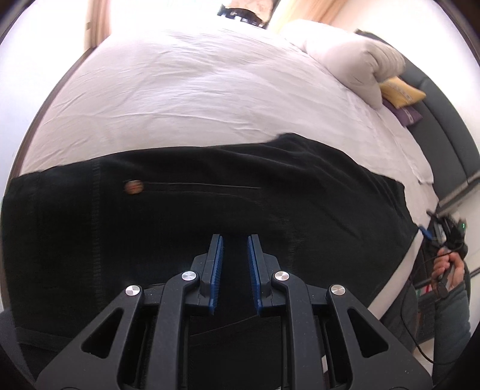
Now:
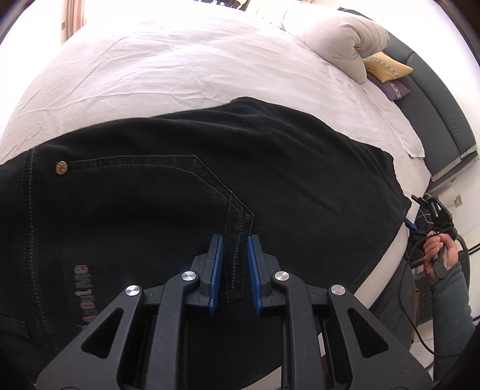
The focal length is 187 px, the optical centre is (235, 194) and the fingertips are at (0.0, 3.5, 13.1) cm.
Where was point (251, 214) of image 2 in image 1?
[301, 239]
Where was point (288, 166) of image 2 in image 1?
[325, 198]
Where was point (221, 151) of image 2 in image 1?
[281, 188]
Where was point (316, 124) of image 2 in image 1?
[344, 159]
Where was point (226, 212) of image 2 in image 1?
[280, 237]
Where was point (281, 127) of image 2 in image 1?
[320, 164]
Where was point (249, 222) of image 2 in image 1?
[299, 245]
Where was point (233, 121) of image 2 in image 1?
[285, 157]
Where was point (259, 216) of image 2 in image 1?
[306, 241]
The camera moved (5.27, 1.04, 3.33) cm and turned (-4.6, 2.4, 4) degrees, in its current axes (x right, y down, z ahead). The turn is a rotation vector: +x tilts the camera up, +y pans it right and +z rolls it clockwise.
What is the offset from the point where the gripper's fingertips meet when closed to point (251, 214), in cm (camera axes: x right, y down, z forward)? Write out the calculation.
Match in image 1: (301, 239)
Lens distortion: too large to triangulate
Depth ≈ 14.9 cm
Right of the camera = (x - centre x) × depth / focal length = (251 - 235) × 14.9 / 187 = 1.3 cm
Down from the camera = (y - centre y) × depth / focal length = (214 - 194) × 14.9 / 187 = 1.6 cm
Offset = (right, down, depth) - fingertips = (1.3, 1.6, 14.9) - (0.0, 3.5, 13.1) = (1.3, -1.9, 1.8) cm
Between the fingers? no
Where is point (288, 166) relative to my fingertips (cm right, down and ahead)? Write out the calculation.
Match in image 1: (325, 198)
Lens distortion: too large to triangulate
Depth ≈ 18.2 cm
Right of the camera ≈ 5.3 cm
Down from the camera ≈ -2.8 cm
Offset = (right, down, depth) - fingertips = (5.3, -2.8, 18.2) - (0.0, 3.5, 13.1) = (5.3, -6.3, 5.1) cm
Between the fingers? no
